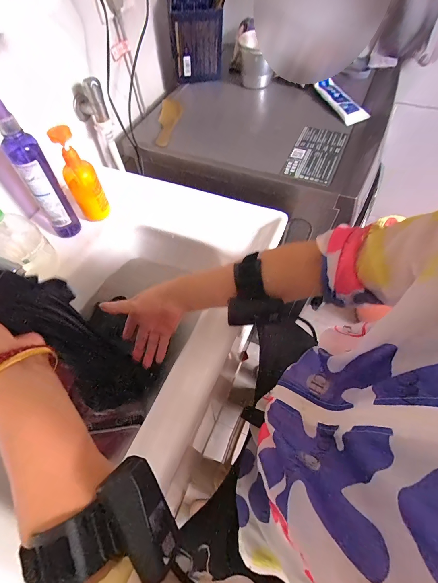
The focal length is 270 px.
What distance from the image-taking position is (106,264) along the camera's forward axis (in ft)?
2.021

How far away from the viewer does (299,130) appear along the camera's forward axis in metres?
0.758

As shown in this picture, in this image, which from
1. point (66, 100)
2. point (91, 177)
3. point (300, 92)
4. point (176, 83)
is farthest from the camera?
point (176, 83)

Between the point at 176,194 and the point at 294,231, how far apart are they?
269 mm

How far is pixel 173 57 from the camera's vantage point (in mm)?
727

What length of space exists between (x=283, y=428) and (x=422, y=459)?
0.148m

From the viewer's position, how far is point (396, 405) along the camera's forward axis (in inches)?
8.23

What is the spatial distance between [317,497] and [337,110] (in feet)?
2.461

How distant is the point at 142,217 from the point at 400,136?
2.925 ft

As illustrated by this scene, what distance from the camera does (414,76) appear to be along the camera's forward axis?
2.442 feet

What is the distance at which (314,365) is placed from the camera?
34.0 centimetres

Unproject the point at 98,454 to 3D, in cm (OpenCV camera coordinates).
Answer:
(-10.0, 13.5, 20.6)

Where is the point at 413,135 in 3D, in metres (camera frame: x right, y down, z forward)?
(0.625, -0.501, 0.934)

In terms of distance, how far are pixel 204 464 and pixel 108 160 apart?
3.382 ft

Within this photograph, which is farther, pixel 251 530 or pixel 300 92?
pixel 300 92

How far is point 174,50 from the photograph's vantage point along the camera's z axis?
27.96 inches

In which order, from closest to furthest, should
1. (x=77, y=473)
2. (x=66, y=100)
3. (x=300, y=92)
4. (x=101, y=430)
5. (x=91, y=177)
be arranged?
(x=77, y=473)
(x=101, y=430)
(x=91, y=177)
(x=66, y=100)
(x=300, y=92)

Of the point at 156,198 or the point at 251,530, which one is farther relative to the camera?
the point at 156,198

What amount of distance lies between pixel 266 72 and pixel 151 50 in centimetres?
30.8

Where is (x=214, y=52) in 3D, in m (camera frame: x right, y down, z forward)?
(-0.014, -0.595, 0.701)

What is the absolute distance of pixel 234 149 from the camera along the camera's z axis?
2.995ft

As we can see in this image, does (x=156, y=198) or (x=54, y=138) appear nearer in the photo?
(x=54, y=138)

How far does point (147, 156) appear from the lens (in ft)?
2.042
